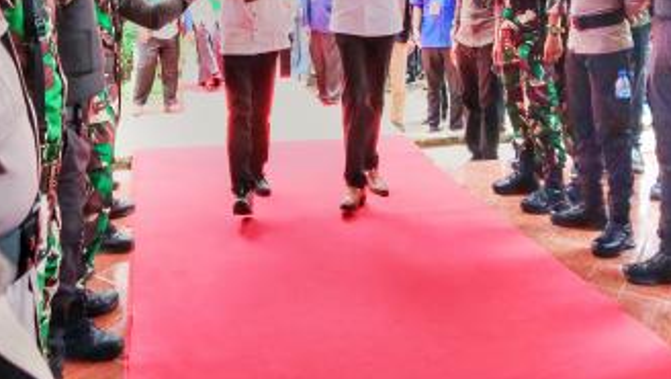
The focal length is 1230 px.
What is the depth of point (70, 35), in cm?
470.0
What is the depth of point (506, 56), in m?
7.025
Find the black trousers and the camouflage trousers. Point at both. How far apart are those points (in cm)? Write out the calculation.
Black trousers: pixel (72, 222), depth: about 459.7 cm
Camouflage trousers: pixel (99, 177), depth: about 477.2 cm
Offset in the image plane: about 16.4 cm
Depth offset = 477.2 - 459.7 = 17.5 cm
Total distance = sqrt(offset in the image plane^2 + depth offset^2) = sqrt(16.4^2 + 17.5^2) = 24.0 cm
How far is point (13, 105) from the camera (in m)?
3.318
